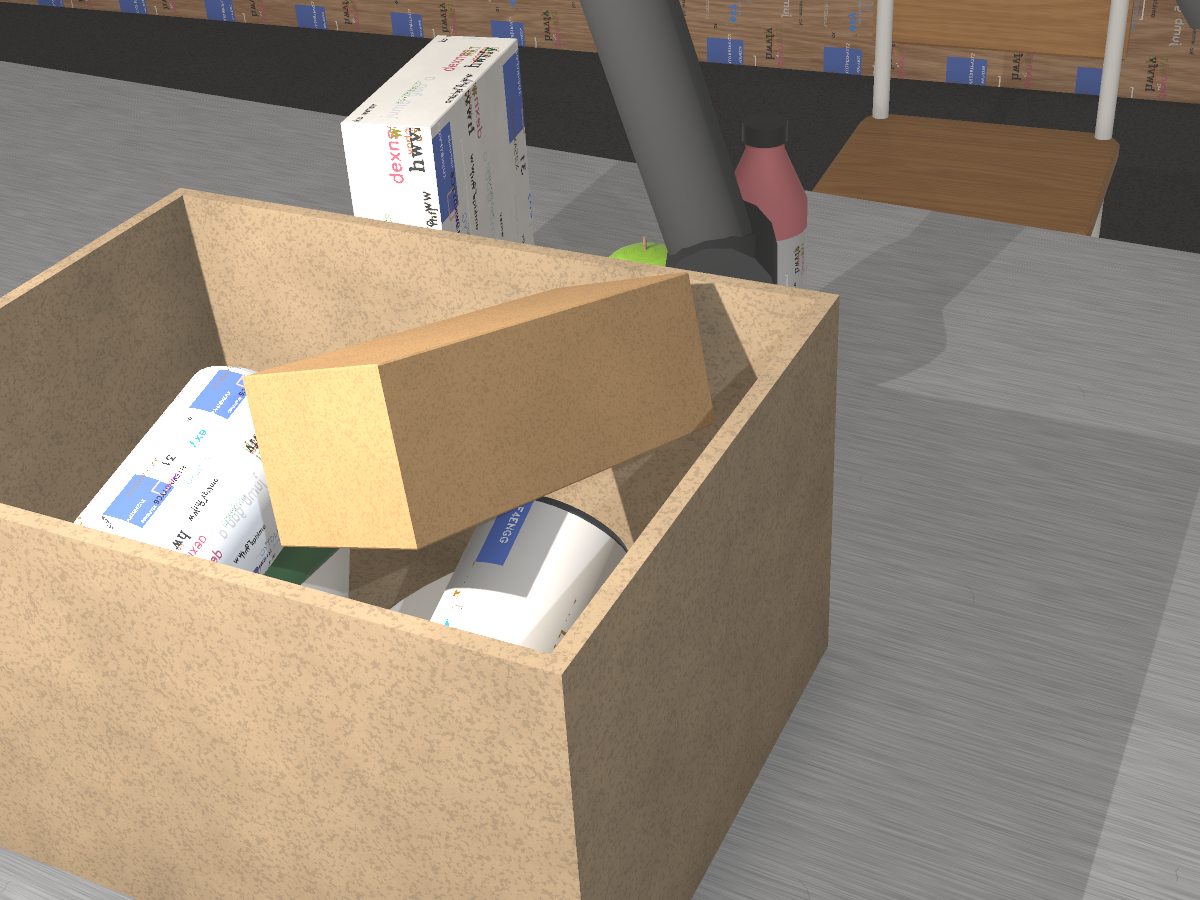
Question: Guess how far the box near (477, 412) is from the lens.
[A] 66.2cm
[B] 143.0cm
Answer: A

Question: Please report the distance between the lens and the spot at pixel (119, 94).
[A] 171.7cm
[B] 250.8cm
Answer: A

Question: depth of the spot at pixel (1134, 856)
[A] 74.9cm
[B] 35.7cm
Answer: A

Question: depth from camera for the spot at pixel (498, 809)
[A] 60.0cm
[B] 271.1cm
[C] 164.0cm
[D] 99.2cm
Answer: A

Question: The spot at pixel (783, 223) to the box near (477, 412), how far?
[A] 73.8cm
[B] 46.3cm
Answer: B

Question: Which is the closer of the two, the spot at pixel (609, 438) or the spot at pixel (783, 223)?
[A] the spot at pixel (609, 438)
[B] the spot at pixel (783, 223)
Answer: A

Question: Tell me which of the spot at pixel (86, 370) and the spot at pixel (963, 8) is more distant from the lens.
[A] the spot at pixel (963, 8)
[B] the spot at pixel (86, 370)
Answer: A

